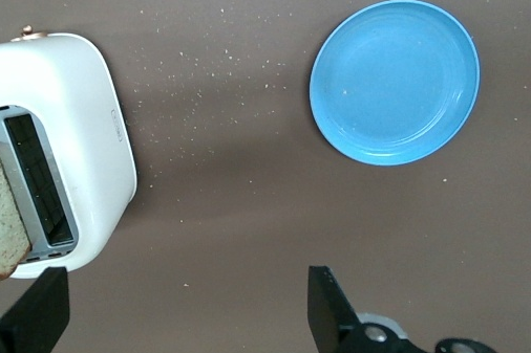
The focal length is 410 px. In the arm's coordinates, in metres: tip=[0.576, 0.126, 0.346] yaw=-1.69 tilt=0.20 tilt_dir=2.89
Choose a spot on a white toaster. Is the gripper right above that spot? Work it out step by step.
White toaster: at (77, 129)
Spot straight below the gripper: (214, 92)
Offset right in the picture ≈ -0.117 m
Offset up in the picture ≈ 0.002 m
Picture right, in the arm's axes = (cos(yaw), sin(yaw)) = (cos(-1.69), sin(-1.69)) = (-0.119, -0.993)
Picture up, in the arm's axes = (-sin(yaw), cos(yaw)) = (0.993, -0.119)
Move = offset right × picture right + offset up × picture up = -0.117 × (-0.119, -0.993) + 0.002 × (0.993, -0.119) = (0.016, 0.116) m
New position = tip + move = (0.576, 0.126) + (0.016, 0.116) = (0.592, 0.242) m
Distance to move = √(0.016² + 0.116²) = 0.117 m
Lined up (within 0.02 m)? 0.117 ≥ 0.02, so no
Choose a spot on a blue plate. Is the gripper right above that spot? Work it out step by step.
Blue plate: at (396, 81)
Spot straight below the gripper: (214, 92)
Offset right in the picture ≈ 0.221 m
Offset up in the picture ≈ 0.012 m
Picture right, in the arm's axes = (cos(yaw), sin(yaw)) = (cos(-1.69), sin(-1.69)) = (-0.119, -0.993)
Picture up, in the arm's axes = (-sin(yaw), cos(yaw)) = (0.993, -0.119)
Move = offset right × picture right + offset up × picture up = 0.221 × (-0.119, -0.993) + 0.012 × (0.993, -0.119) = (-0.014, -0.221) m
New position = tip + move = (0.576, 0.126) + (-0.014, -0.221) = (0.562, -0.095) m
Distance to move = √((-0.014)² + (-0.221)²) = 0.221 m
Lined up (within 0.02 m)? 0.221 ≥ 0.02, so no
